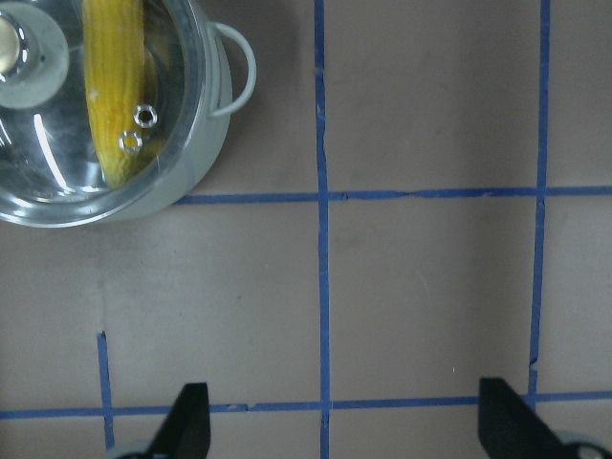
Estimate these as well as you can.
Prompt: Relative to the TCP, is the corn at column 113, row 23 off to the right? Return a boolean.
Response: False

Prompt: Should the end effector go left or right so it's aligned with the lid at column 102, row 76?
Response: Left!

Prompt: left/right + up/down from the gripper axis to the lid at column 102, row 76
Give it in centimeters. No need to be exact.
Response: The gripper should go 18 cm left and 17 cm up.

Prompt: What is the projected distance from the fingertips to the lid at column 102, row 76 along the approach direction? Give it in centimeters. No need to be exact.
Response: Around 22 cm to go.

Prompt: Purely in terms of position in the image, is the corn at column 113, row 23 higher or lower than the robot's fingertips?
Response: The corn at column 113, row 23 is higher in the image.

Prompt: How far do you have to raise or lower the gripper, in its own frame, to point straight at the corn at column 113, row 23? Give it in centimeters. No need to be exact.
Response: Move 21 cm up.

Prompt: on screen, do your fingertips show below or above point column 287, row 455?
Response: In the frame, the fingertips are above point column 287, row 455.

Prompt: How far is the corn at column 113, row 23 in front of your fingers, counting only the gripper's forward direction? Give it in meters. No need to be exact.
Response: Approximately 0.22 m.

